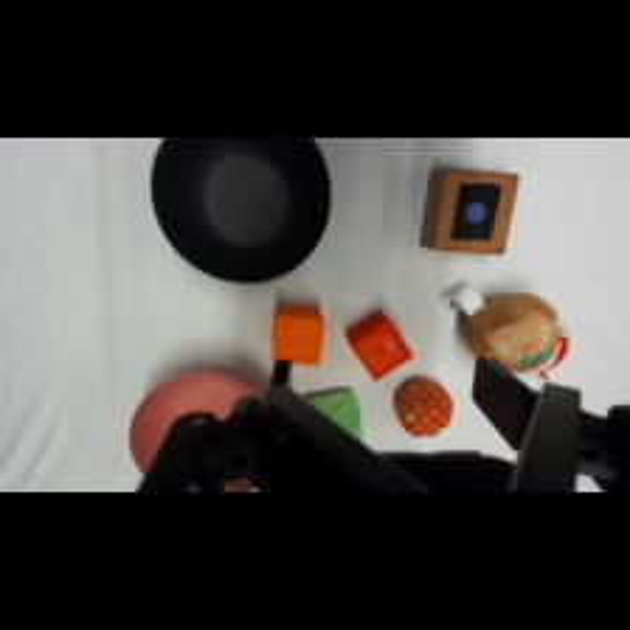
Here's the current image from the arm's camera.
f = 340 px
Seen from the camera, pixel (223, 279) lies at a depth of 35.2 centimetres.
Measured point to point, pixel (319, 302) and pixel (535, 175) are 30.7 centimetres apart.
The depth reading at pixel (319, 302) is 43.2 centimetres.
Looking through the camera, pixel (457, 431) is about 49.7 centimetres away.
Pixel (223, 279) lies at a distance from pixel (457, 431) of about 39.2 centimetres.
